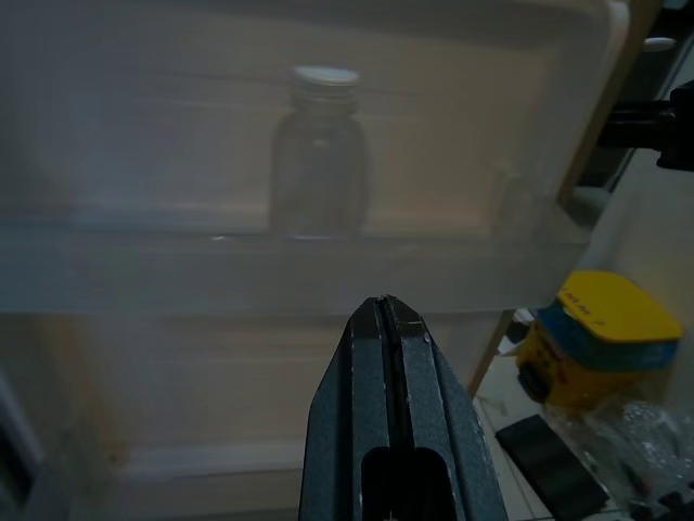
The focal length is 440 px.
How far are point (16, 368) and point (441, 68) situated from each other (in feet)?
1.320

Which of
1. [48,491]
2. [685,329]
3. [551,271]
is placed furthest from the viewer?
[685,329]

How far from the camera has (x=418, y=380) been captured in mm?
75

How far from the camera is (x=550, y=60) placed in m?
0.280

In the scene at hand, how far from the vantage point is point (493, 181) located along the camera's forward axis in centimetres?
33.9

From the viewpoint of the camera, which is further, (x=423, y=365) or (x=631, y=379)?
(x=631, y=379)

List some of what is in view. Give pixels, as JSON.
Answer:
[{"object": "clear white-capped bottle", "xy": [317, 152]}]

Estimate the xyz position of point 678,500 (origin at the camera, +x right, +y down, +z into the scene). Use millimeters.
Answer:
(564, 405, 723)

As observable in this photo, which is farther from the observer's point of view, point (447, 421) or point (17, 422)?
point (17, 422)

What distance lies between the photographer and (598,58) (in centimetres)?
26.4

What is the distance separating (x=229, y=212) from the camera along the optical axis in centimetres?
31.2

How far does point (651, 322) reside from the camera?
35.12 inches

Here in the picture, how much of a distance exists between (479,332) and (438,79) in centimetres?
24.0

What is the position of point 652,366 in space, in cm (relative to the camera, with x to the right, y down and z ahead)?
(64.2, 21.9, 89.1)

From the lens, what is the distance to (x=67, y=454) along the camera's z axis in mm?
420

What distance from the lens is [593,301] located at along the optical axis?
0.920m

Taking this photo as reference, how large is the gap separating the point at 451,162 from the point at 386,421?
0.283 m

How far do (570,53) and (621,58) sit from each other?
36 mm
